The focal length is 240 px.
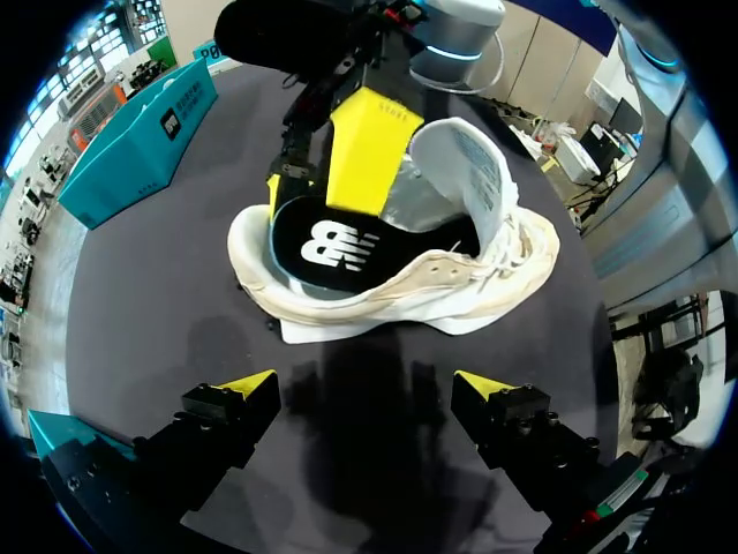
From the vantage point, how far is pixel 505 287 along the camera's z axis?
16.1cm

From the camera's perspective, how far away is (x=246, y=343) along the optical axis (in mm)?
208

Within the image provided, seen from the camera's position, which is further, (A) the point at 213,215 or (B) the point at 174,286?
(A) the point at 213,215

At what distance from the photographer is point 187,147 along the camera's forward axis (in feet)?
1.070

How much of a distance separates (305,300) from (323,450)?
0.468 feet

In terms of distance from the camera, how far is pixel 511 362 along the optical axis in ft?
0.671

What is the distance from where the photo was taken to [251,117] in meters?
0.349

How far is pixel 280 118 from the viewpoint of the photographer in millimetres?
340

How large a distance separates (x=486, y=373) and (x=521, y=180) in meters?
0.289

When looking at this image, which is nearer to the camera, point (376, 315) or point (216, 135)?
point (376, 315)

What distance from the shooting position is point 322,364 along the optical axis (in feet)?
0.670

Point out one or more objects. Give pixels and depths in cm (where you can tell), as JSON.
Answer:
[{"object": "black insole", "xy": [330, 242]}, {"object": "shoe", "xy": [393, 289], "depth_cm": 12.4}]

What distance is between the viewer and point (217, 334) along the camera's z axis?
20.9cm

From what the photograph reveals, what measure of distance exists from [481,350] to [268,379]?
0.640 feet

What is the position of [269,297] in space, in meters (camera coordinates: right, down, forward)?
(-0.056, 0.008, 0.131)

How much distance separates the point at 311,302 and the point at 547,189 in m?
0.395

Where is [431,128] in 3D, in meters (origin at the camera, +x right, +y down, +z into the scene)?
(0.034, -0.079, 0.105)

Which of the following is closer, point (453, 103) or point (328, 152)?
point (328, 152)
